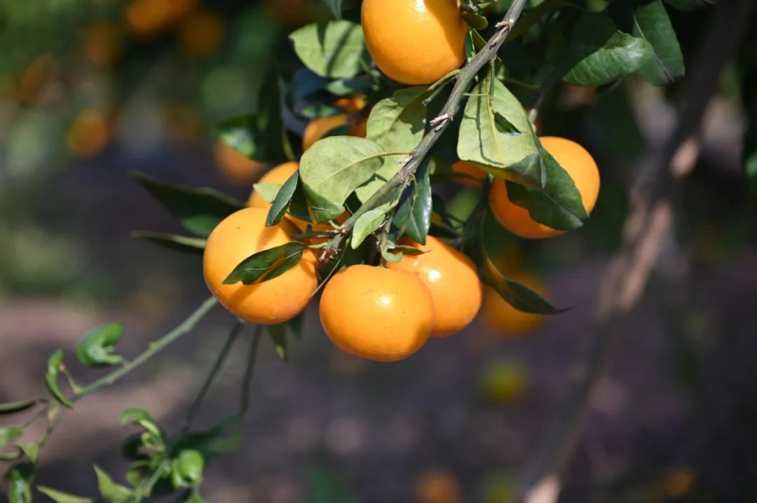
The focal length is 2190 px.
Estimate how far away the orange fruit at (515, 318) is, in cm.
203.9
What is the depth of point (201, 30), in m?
2.039
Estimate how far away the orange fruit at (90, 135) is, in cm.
244.3
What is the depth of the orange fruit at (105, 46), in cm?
218.7
